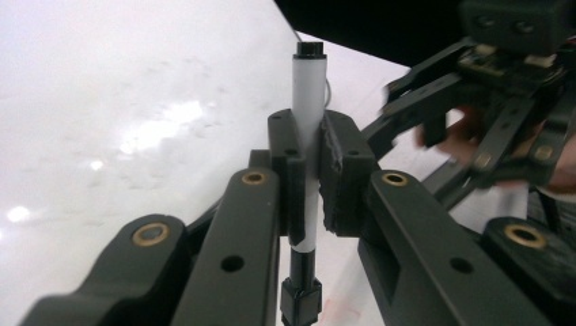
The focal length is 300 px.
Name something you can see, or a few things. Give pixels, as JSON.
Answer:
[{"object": "white marker", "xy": [309, 95]}]

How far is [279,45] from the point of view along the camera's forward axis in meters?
0.31

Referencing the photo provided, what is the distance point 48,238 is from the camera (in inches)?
6.29

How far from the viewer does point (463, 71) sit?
0.18m

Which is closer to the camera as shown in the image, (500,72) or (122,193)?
(500,72)

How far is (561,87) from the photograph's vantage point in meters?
0.15

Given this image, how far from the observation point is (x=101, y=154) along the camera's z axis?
0.18 metres

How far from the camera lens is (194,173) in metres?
0.22

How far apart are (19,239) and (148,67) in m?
0.13

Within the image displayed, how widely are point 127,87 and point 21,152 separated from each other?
0.238 feet

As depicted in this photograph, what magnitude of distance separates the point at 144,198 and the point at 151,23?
0.14 m

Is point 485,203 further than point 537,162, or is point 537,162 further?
point 485,203

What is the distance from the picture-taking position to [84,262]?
16.6 cm

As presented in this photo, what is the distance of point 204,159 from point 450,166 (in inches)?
6.50

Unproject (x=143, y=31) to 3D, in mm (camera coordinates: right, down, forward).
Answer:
(-109, -99, 221)

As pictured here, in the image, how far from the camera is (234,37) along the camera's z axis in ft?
0.89

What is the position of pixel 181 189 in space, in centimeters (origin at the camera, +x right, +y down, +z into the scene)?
(-7.6, 1.9, 20.9)

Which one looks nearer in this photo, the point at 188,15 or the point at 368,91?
the point at 188,15
